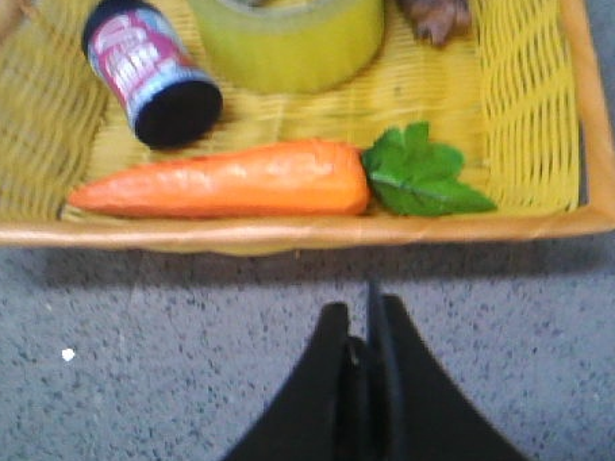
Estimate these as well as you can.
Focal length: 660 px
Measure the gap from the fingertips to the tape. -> The gap between the jaw tips and the tape is about 9.8 in.
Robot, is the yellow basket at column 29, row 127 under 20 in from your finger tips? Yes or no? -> yes
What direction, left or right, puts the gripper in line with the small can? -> To bring the tool in line with the small can, nudge it left.
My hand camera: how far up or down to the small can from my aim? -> In the tool frame, the up-or-down offset from the tool line to the small can is 0.4 in up.
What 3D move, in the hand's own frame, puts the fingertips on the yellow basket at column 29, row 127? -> Using the gripper's own axes, the move from the fingertips to the yellow basket at column 29, row 127 is 6.3 in left, 0.9 in down and 8.3 in forward.
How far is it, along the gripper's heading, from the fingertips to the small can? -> Along where the gripper points, the separation between its tips and the small can is 9.1 in.
